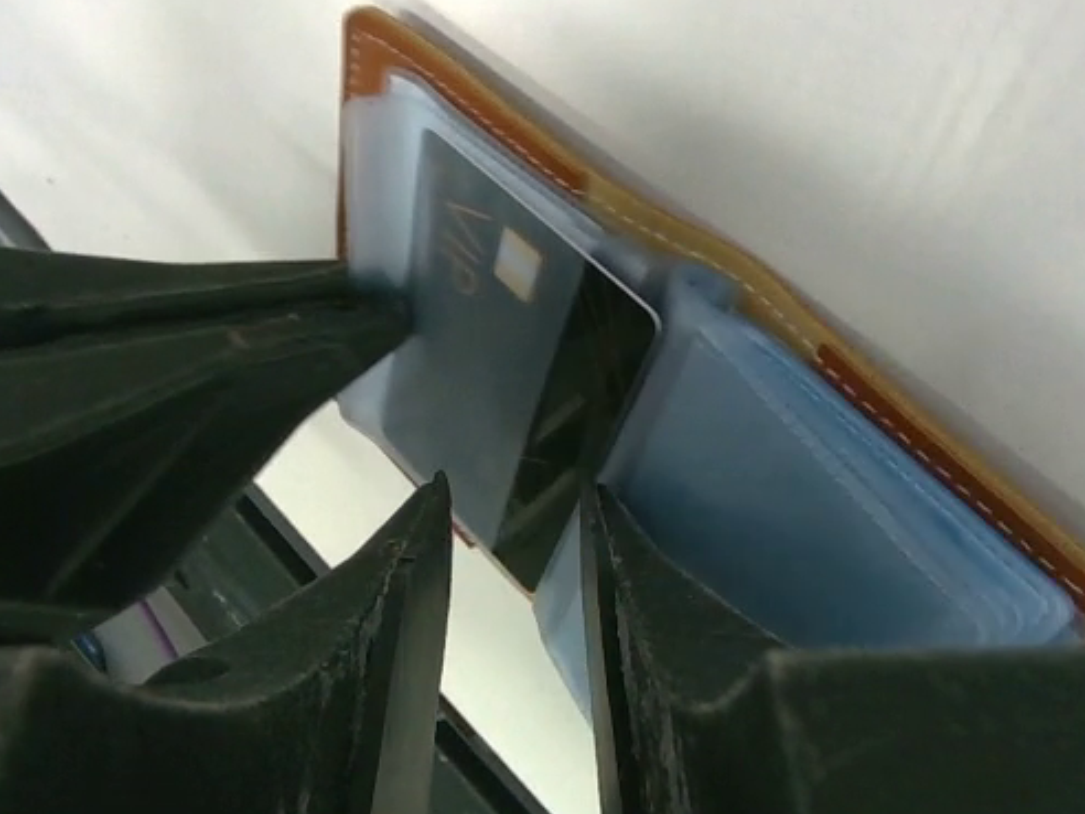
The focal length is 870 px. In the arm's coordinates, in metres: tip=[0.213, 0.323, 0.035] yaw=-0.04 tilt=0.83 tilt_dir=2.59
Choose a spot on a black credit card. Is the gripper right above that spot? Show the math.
Black credit card: at (517, 371)
Spot straight below the gripper: (549, 482)
Offset right in the picture ~ -0.008 m
Offset up in the picture ~ 0.020 m
Picture right, in the arm's axes = (cos(yaw), sin(yaw)) = (cos(-0.04), sin(-0.04)) = (0.999, -0.040)
Picture up, in the arm's axes = (-sin(yaw), cos(yaw)) = (0.040, 0.999)
Move = offset right * picture right + offset up * picture up = -0.008 * (0.999, -0.040) + 0.020 * (0.040, 0.999) = (-0.007, 0.020) m
New position = tip + move = (0.213, 0.323) + (-0.007, 0.020) = (0.206, 0.343) m
Length of the move = sqrt((-0.007)**2 + 0.020**2) = 0.021 m
Lined up (within 0.02 m)? 0.021 >= 0.02, so no
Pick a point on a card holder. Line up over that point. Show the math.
Card holder: at (989, 572)
Spot straight below the gripper: (549, 482)
Offset right in the picture ~ 0.072 m
Offset up in the picture ~ 0.023 m (measured parallel to the ground, though from here the point appears below the landing spot)
Picture right, in the arm's axes = (cos(yaw), sin(yaw)) = (cos(-0.04), sin(-0.04)) = (0.999, -0.040)
Picture up, in the arm's axes = (-sin(yaw), cos(yaw)) = (0.040, 0.999)
Move = offset right * picture right + offset up * picture up = 0.072 * (0.999, -0.040) + 0.023 * (0.040, 0.999) = (0.073, 0.020) m
New position = tip + move = (0.213, 0.323) + (0.073, 0.020) = (0.286, 0.343) m
Length of the move = sqrt(0.073**2 + 0.020**2) = 0.076 m
Lined up to begin with (within 0.02 m)? 0.076 >= 0.02, so no
